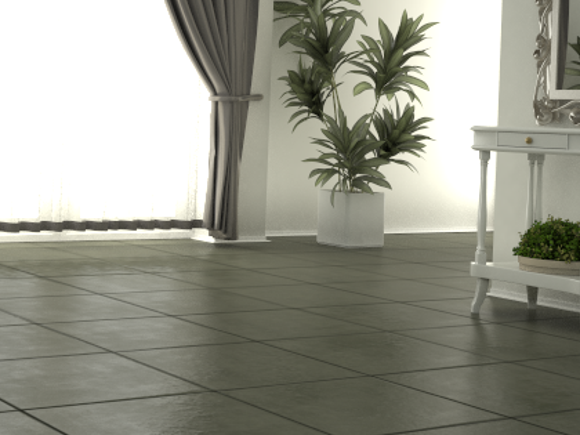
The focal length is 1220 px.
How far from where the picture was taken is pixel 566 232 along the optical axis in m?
5.17

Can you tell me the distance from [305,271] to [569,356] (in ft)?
7.64

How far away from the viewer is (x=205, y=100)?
7.76m

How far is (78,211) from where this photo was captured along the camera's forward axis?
23.7 ft

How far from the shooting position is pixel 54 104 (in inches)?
281

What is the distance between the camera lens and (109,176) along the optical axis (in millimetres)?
7302

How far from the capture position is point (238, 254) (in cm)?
726

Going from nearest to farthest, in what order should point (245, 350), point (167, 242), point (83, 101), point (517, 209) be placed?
point (245, 350), point (517, 209), point (83, 101), point (167, 242)

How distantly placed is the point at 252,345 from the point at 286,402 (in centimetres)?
85

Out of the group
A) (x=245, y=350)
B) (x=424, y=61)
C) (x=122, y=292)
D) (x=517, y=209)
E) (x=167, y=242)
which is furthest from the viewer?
(x=424, y=61)

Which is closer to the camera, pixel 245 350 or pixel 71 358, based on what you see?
pixel 71 358

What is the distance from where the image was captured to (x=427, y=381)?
3.89 metres

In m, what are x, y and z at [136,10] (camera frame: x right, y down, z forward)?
(-0.95, -1.27, 7.39)

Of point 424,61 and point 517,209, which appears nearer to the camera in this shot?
point 517,209

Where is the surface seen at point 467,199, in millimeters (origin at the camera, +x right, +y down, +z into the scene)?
(1362, -149, 9685)

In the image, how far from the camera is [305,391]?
12.0ft

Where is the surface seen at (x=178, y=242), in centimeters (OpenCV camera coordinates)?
(-72, 16, 782)

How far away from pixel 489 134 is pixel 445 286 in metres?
1.19

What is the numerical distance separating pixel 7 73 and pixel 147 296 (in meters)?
2.19

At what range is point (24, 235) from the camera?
24.2 ft

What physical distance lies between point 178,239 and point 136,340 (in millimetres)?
3713

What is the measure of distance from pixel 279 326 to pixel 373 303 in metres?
0.87

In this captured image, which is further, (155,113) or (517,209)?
(155,113)
